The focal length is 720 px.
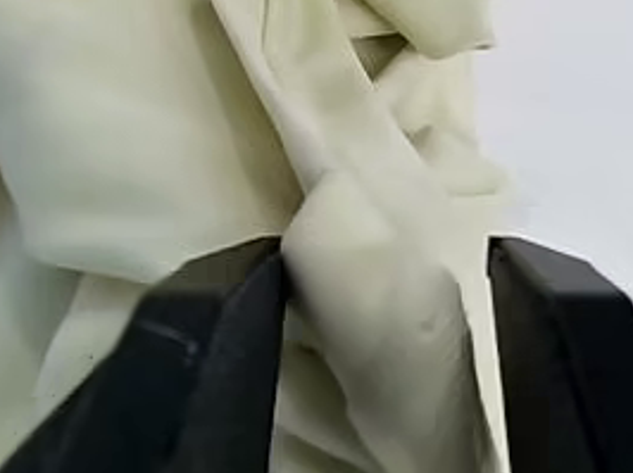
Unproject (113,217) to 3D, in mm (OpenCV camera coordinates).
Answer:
(-29, -3, 110)

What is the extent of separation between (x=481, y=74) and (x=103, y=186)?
0.404 feet

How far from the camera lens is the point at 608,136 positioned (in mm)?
212

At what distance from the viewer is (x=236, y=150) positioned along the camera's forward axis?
0.12m

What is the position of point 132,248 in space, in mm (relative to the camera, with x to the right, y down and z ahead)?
(-26, 2, 109)

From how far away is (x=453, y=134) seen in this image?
6.81 inches

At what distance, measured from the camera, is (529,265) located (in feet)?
0.26

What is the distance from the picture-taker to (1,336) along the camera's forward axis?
127 millimetres

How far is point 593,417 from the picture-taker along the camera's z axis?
6.2cm

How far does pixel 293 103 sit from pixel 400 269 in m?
0.04

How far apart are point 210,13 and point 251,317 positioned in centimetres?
6.5

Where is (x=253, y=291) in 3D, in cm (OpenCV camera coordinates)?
(-0.7, 0.6, 8.3)

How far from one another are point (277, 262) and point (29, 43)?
0.176 feet

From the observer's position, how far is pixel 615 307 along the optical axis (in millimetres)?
72

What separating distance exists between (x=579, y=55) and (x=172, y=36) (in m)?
0.15

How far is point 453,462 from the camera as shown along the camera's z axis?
0.09 meters

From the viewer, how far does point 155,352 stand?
7.0cm
